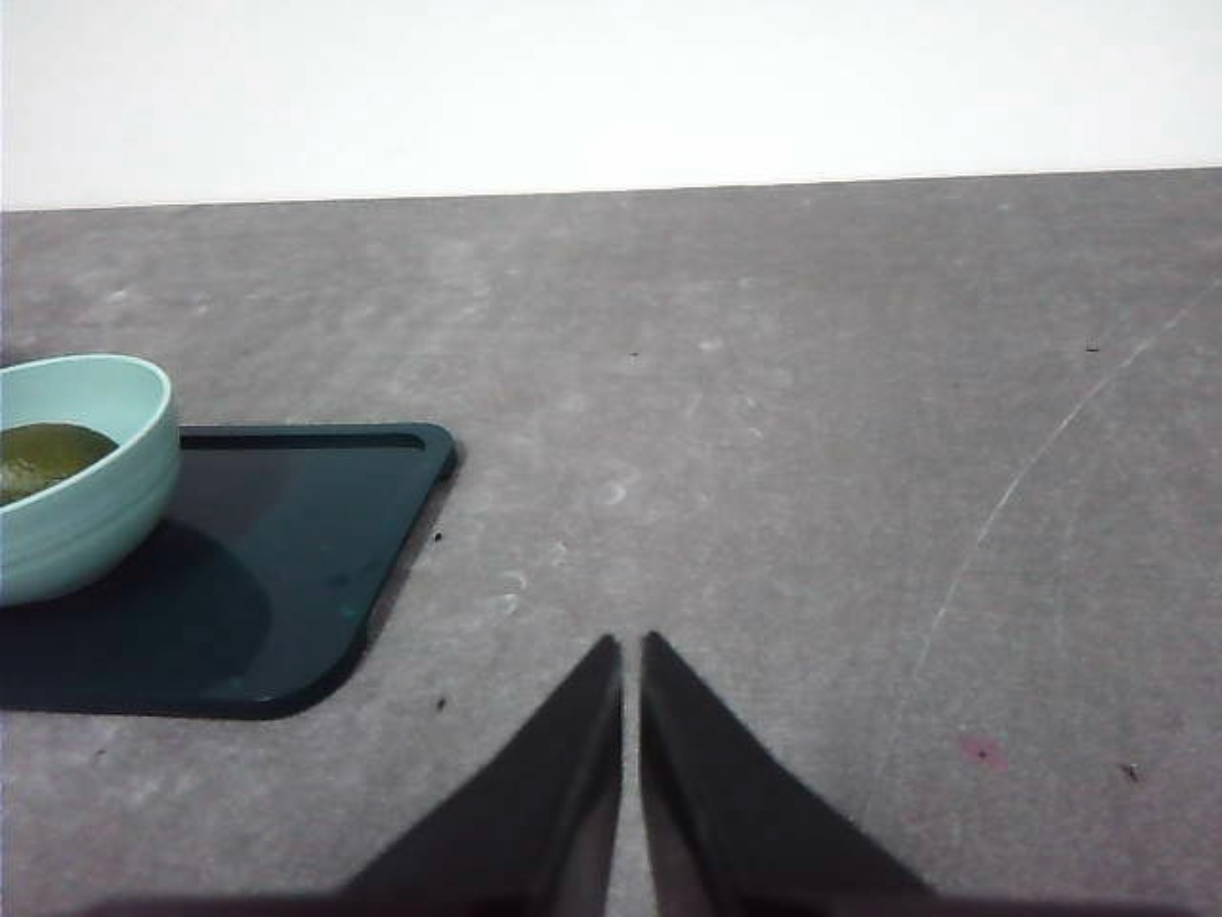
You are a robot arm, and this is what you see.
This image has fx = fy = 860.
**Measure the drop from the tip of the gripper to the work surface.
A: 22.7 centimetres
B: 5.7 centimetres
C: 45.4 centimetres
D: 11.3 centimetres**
D: 11.3 centimetres

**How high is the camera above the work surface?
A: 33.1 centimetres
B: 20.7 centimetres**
B: 20.7 centimetres

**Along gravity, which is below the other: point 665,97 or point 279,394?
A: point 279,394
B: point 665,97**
A: point 279,394

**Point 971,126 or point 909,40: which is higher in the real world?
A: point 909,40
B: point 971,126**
A: point 909,40

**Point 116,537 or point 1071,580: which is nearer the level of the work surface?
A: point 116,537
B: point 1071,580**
B: point 1071,580

